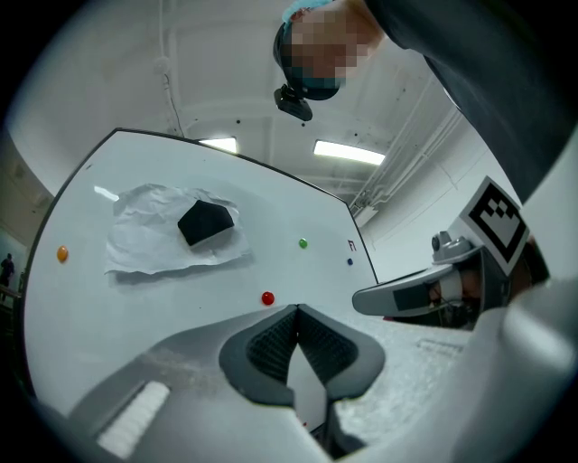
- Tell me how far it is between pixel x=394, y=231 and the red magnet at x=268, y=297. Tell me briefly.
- A string stretched from pixel x=394, y=231 to the red magnet at x=268, y=297 would measure 3.83 m.
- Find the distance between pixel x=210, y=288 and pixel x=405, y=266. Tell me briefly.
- The Euclidean distance from pixel x=210, y=288 to pixel x=405, y=266 measures 3.83 m.
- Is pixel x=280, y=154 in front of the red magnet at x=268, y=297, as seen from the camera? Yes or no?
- No
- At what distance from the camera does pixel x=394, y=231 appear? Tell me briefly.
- From the lens, pixel x=394, y=231 is about 3.03 m away.
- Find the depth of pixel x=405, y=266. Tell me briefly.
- Along the camera's viewing axis, pixel x=405, y=266 is 2.68 m out.
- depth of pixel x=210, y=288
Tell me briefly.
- Seen from the camera, pixel x=210, y=288 lies at a depth of 0.23 m.
